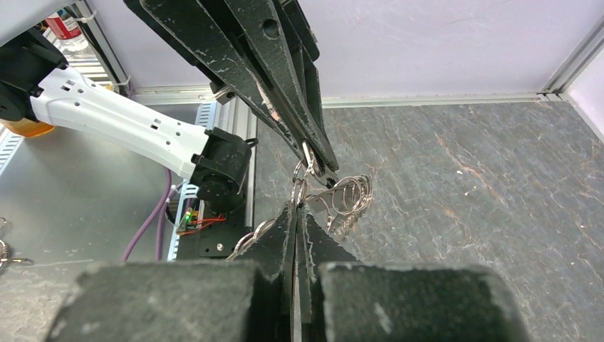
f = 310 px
real distance the spot at (471, 259) to the spot at (204, 132):
445 mm
the spot at (595, 140) vs the spot at (204, 132) closest:
the spot at (204, 132)
the spot at (582, 155) to the spot at (471, 259) depth separation:
122 mm
the spot at (582, 155) ↔ the spot at (595, 140) distance:
62 mm
nearer to lens (the spot at (324, 170) / the spot at (251, 256)):
the spot at (251, 256)
the spot at (251, 256) → the spot at (324, 170) length:
97 mm
the spot at (15, 265) observed depth:
462 mm
